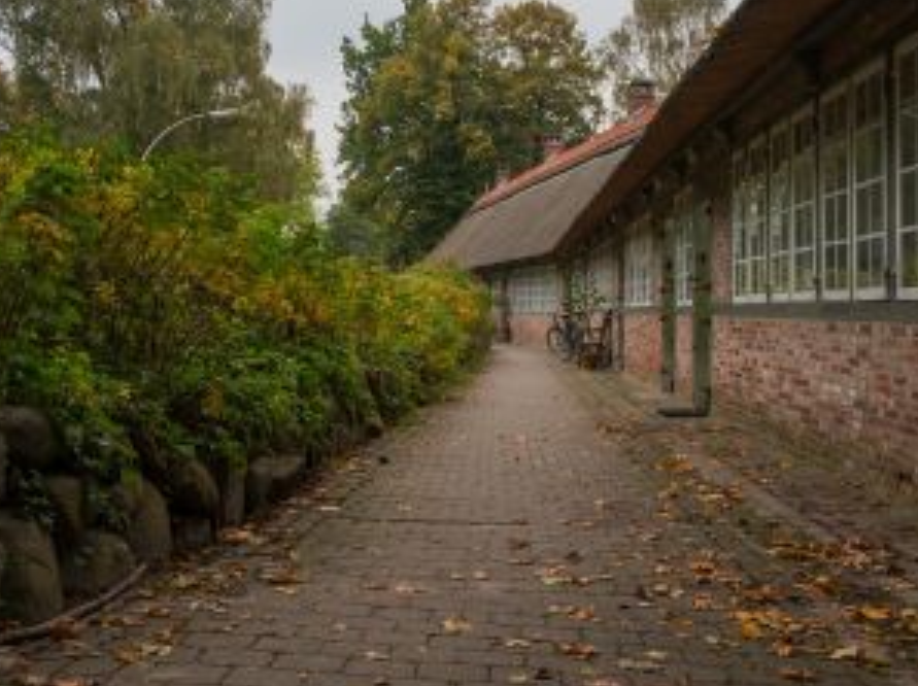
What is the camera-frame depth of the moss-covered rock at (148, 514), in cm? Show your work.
Edge pixels: (140, 476), (152, 562)
Real span parallel to the image plane ≈ 40.1 cm
Span in the image = √((152 - 140)² + (562 - 476)²) = 87 px
Focal length ≈ 1160 px
Depth = focal length · real span / span in the image = 1160 · 40.1 / 87 = 534.7 cm
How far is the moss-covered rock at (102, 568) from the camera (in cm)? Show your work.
Edge pixels: (63, 586), (130, 546)
Real span parallel to the image plane ≈ 32.4 cm
Span in the image = √((130 - 63)² + (586 - 546)²) = 78 px
Depth = focal length · real span / span in the image = 1160 · 32.4 / 78 = 481.8 cm
